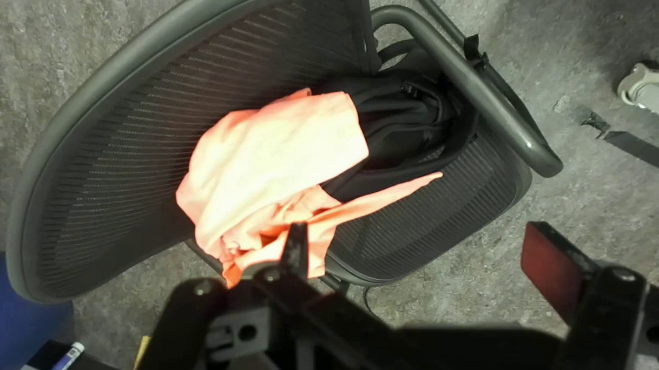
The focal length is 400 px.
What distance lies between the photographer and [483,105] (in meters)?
0.527

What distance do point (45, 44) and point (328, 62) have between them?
1.511 m

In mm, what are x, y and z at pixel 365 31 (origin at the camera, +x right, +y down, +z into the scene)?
(39, -166, 427)

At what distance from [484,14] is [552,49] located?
21.2cm

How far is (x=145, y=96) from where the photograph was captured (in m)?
0.320

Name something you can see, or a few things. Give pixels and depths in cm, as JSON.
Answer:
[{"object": "cloth", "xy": [279, 142], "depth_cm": 37.6}]

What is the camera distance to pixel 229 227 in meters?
0.386

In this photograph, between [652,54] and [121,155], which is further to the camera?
[652,54]

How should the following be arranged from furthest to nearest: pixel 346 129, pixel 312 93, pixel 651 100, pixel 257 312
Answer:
pixel 651 100, pixel 312 93, pixel 346 129, pixel 257 312

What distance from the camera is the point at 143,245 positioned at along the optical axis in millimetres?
581

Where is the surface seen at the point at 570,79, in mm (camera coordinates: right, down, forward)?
(681, -298, 1111)

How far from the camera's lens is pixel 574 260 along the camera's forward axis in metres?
0.125

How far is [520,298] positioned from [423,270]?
375 millimetres

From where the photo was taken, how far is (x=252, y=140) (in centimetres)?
38.0

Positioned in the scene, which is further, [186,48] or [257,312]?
[186,48]

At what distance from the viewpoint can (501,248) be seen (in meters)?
1.396

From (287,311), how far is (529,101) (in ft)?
4.103

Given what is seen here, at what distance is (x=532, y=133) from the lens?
54.9 centimetres
